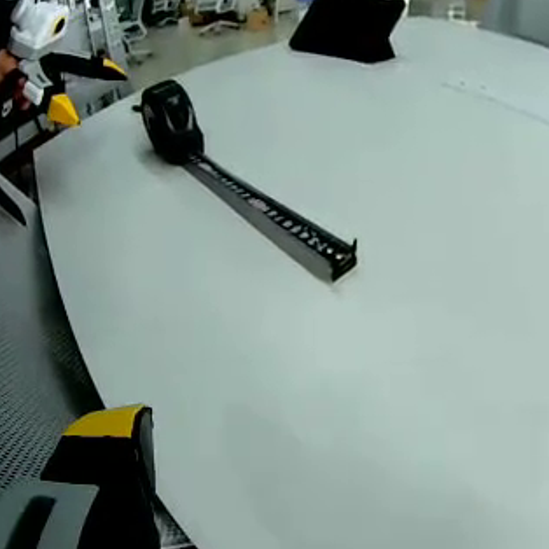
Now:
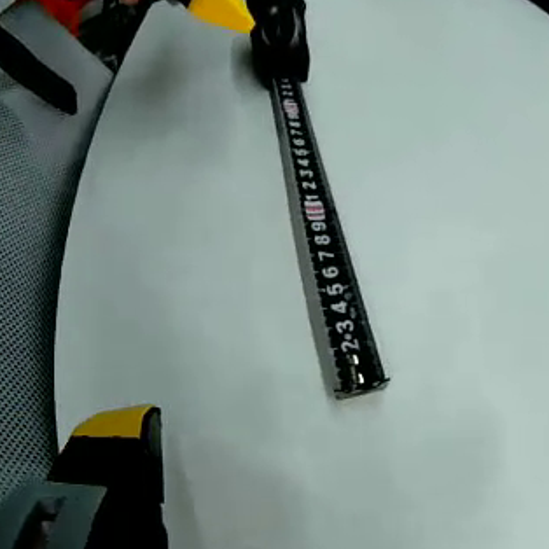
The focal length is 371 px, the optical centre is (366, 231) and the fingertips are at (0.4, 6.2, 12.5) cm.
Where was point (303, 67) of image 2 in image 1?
[199, 142]
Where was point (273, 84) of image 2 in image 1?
[185, 159]
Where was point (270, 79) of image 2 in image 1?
[179, 157]
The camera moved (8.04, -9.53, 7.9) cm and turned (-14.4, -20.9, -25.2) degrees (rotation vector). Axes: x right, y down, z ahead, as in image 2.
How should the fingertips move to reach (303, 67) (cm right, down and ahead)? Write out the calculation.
Same point in image 1: (199, 142)
Lens distortion: too large to triangulate
Depth by eye ~ 27.9 cm
Right of the camera ~ -5.1 cm
Down from the camera ~ -13.4 cm
Offset = (right, down, depth) - fingertips = (-5.1, -13.4, 27.9) - (0.4, 6.2, 12.5) = (-5.5, -19.6, 15.4) cm
Between the fingers? no
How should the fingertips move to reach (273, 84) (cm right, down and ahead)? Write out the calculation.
Same point in image 1: (185, 159)
Lens distortion: too large to triangulate
Depth by eye ~ 28.0 cm
Right of the camera ~ -7.6 cm
Down from the camera ~ -12.0 cm
Offset = (right, down, depth) - fingertips = (-7.6, -12.0, 28.0) - (0.4, 6.2, 12.5) = (-8.0, -18.2, 15.5) cm
Between the fingers? no
